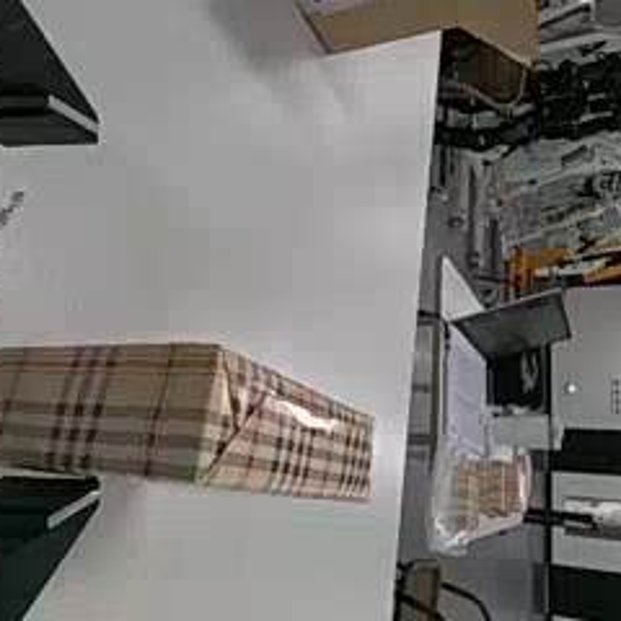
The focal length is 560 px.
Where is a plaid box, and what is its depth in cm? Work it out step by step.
Position in the image: (81, 410)
Opposite edges: (138, 475), (151, 344)
Size in pixels = sqrt((151 - 138)**2 + (475 - 344)**2) = 132 px
Actual size ~ 3.1 cm
Distance = focal length * actual size / size in pixels = 560 * 3.1 / 132 = 13.2 cm
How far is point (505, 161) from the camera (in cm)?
456.0
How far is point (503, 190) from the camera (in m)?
4.646
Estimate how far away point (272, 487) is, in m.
0.148
